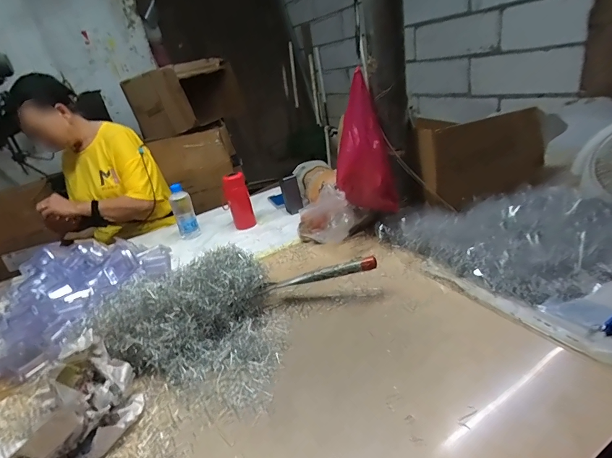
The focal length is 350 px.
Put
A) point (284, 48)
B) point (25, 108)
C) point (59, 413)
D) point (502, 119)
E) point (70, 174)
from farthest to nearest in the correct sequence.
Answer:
point (284, 48) > point (70, 174) > point (25, 108) > point (502, 119) > point (59, 413)

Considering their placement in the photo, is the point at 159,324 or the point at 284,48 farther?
the point at 284,48

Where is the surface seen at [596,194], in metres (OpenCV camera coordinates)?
(0.669, -0.080, 0.816)

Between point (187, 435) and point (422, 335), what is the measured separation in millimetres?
406

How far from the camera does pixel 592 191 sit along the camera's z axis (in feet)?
2.688

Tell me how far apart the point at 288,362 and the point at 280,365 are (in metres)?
0.013

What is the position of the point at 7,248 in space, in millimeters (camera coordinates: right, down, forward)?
(-1551, 101, 1840)

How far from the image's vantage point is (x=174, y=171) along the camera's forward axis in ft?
6.327

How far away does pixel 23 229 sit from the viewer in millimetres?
1897

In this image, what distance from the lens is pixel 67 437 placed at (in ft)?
1.573

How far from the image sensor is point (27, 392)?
2.100 feet

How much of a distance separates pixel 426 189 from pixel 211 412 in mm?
680

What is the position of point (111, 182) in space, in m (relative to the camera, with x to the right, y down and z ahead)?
(-0.693, -0.166, 1.264)

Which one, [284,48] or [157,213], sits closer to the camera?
[157,213]

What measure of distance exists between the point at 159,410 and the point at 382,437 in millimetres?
341

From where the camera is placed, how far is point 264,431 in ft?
1.650

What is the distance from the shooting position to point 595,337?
54.1cm

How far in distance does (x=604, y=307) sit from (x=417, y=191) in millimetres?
426

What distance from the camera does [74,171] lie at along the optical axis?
1.310 meters

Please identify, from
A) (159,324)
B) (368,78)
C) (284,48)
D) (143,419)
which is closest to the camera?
(143,419)

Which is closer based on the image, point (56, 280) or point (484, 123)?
point (56, 280)

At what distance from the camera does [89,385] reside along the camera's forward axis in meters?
0.539

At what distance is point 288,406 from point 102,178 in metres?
1.110
